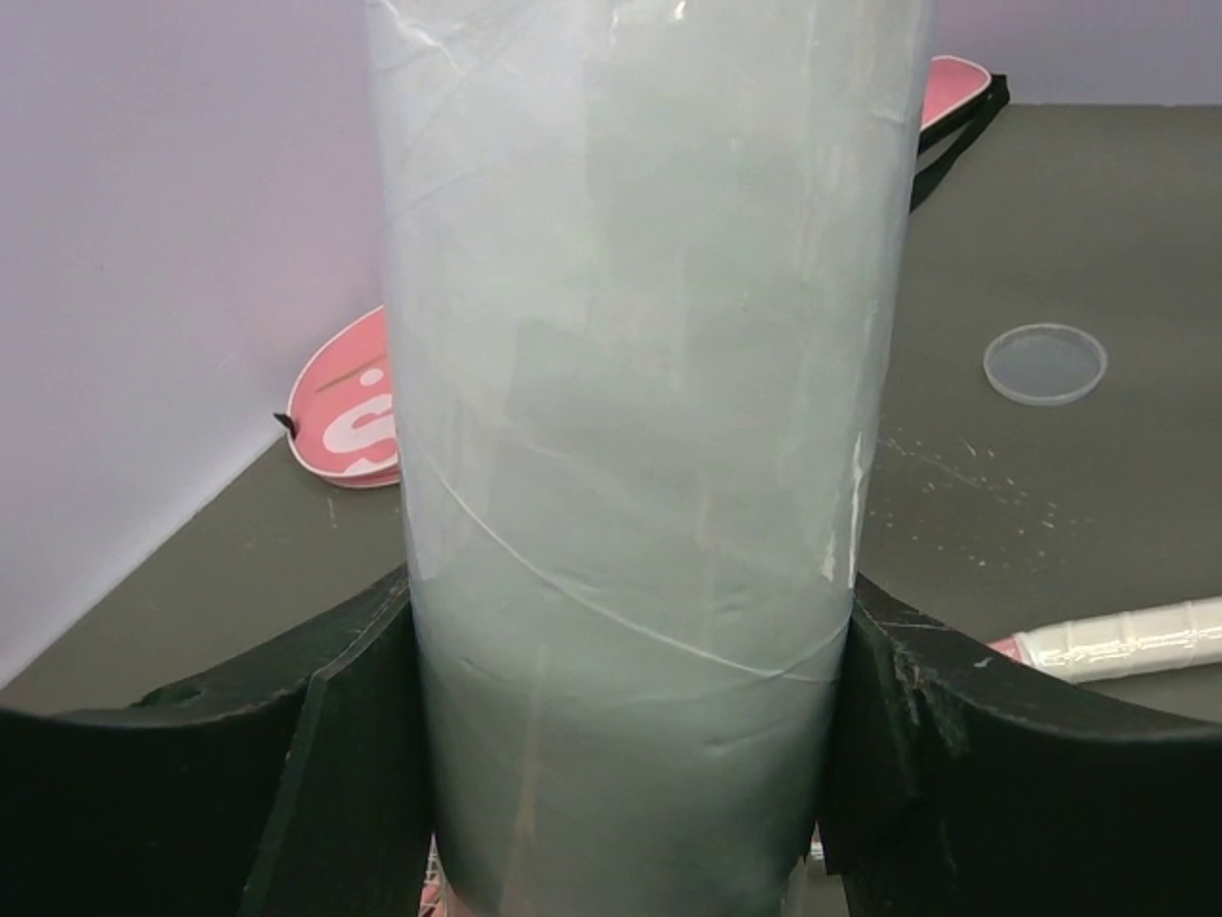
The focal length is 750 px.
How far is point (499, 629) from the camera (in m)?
0.081
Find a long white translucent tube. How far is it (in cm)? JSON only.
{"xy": [1127, 644], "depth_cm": 31.8}
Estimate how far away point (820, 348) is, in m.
0.073
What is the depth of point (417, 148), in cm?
6.9
